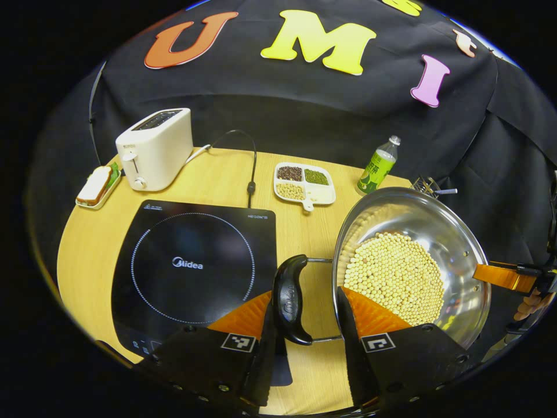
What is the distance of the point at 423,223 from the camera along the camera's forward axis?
205 millimetres

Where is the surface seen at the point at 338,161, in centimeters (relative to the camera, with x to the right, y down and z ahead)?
(22.9, -21.6, 67.6)

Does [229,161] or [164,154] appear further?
[229,161]

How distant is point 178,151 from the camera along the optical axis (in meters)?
0.398

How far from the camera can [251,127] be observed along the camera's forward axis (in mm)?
580

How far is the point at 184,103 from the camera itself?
1.521ft

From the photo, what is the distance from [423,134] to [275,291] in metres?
0.797

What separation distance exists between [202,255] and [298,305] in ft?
0.611

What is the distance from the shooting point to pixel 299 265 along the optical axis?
0.421ft

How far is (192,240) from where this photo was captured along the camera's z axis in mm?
260

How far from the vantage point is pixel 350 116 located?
0.539m

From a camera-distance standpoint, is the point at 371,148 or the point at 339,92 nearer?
the point at 339,92

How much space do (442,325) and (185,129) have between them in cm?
67.8

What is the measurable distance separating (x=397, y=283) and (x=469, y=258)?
14.3 centimetres

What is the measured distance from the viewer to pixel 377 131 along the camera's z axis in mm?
557

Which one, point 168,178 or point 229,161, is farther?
point 229,161

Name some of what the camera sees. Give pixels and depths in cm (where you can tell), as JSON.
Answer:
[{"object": "green bottle", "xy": [377, 165], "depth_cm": 39.5}, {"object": "wooden table", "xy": [89, 249]}, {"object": "white toaster", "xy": [154, 148]}, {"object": "sandwich", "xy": [97, 184]}, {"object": "steel pot", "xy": [408, 224], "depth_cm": 21.1}, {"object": "black induction cooktop", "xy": [194, 264], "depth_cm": 23.2}]

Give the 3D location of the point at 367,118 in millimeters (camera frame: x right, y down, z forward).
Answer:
(299, -371, 531)
